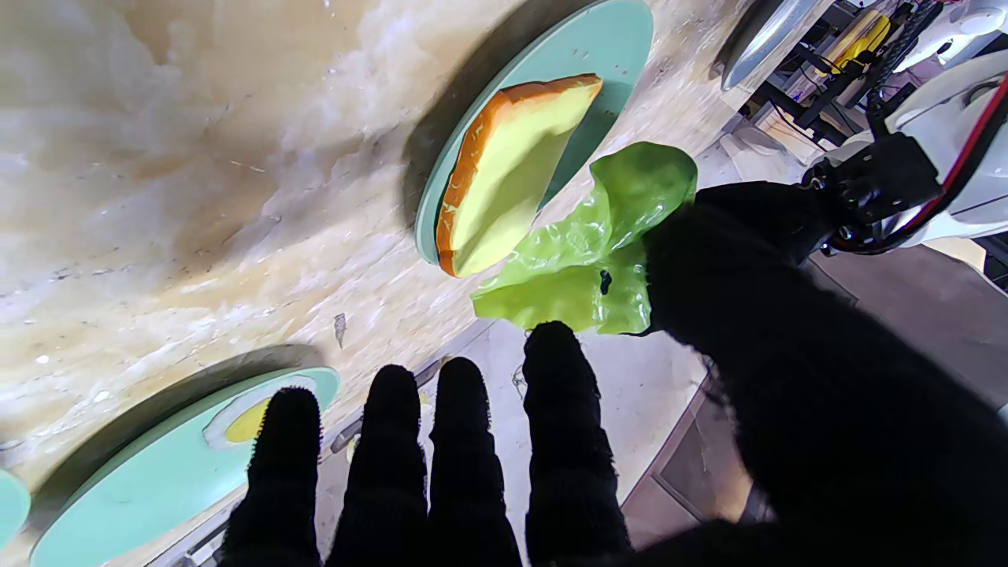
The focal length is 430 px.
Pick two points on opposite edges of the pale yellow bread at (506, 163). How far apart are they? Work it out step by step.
Real span ≈ 12.7 cm
Edge pixels: (450, 273), (548, 82)
Apparent span = √((548 − 450)² + (273 − 82)²) = 215 px
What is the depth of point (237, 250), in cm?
17.2
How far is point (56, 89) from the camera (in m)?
0.093
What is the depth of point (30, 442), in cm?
17.1
